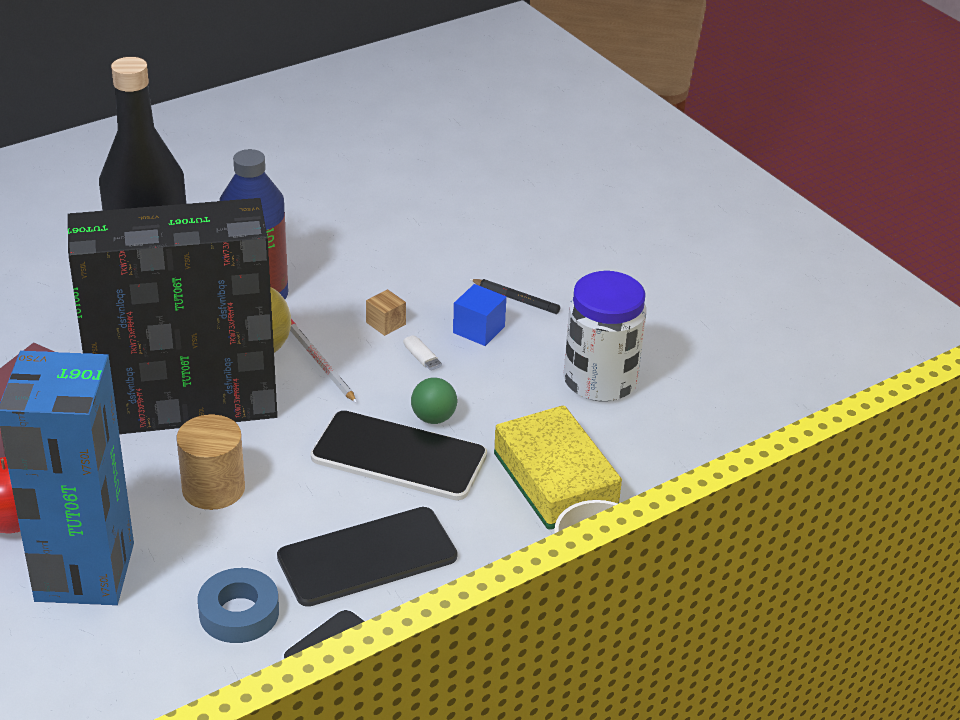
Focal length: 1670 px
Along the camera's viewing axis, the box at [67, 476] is 1.27 meters out.
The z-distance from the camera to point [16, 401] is 1.23 meters.
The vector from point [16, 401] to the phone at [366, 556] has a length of 0.33 meters.
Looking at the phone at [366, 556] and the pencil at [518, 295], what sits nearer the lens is the phone.
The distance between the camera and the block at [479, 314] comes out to 1.62 meters.
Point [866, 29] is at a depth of 4.19 meters.
